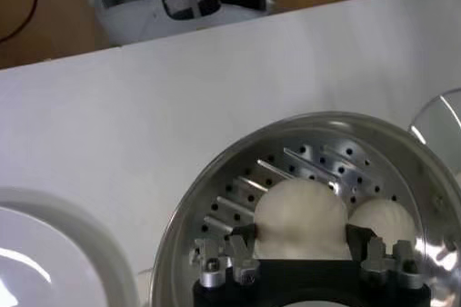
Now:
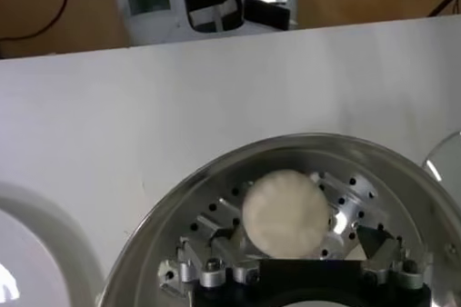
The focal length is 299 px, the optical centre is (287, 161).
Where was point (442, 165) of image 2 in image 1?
[425, 128]
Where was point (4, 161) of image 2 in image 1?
[19, 168]
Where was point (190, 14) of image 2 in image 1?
[165, 1]
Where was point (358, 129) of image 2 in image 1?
[347, 103]
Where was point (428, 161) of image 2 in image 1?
[413, 125]
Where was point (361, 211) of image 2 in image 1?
[359, 177]
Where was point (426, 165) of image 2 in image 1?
[411, 130]
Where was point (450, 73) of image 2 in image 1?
[426, 41]
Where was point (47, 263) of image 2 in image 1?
[78, 257]
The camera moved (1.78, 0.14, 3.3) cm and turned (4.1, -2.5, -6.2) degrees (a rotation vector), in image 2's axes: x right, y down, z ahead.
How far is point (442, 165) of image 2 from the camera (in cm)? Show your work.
Same point in image 1: (425, 128)
Lens distortion: small
With the camera's turn undone = (425, 128) rotated by (-4.1, 2.5, 6.2) degrees = (442, 165)
Disparity in x = 442 - 442 = 0 px, too small to triangulate
Estimated depth ≈ 48.8 cm
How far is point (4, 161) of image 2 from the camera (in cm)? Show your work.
Same point in image 1: (19, 168)
Lens distortion: small
With the camera's turn undone = (19, 168) rotated by (-4.1, 2.5, 6.2) degrees = (41, 161)
Disparity in x = 41 - 4 = 37 px
Pixels from centre = 41 - 287 = -246 px
Depth = (focal length * move right - pixels from centre * move ahead) / disparity = (299 * 1.78 - (-246) * 3.3) / 37 = (532.22 - (-811.8)) / 37 = 1344.02 / 37 = 36.3 cm
